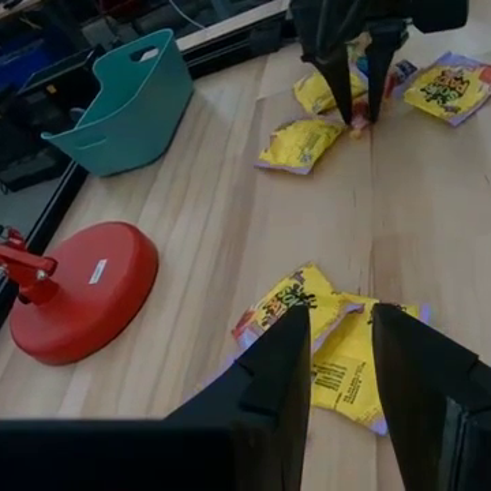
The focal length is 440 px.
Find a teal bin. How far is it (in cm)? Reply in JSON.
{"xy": [120, 137], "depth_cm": 50.6}
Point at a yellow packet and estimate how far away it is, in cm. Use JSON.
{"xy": [302, 138], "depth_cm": 42.6}
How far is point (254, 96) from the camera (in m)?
0.546
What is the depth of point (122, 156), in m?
0.527
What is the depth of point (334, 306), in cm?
29.1
